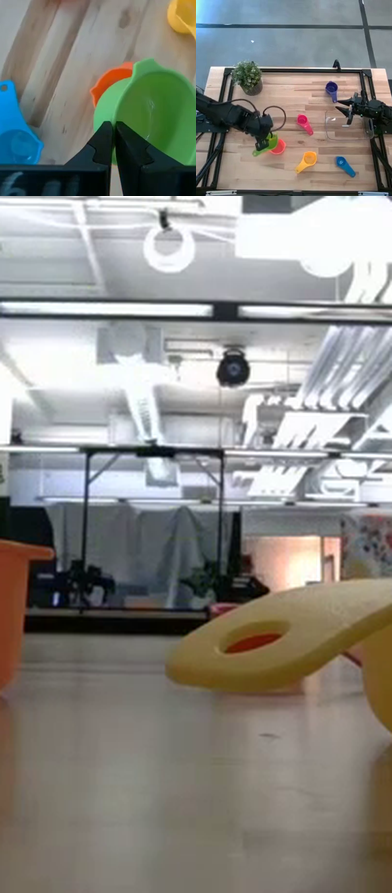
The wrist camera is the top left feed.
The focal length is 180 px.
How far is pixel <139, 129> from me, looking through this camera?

152 millimetres.

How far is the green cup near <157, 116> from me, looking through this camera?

154 millimetres.

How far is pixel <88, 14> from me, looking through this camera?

296 millimetres.

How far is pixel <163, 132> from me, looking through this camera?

152 millimetres.

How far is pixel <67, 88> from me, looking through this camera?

291 millimetres.

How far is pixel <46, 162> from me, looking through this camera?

286 millimetres.

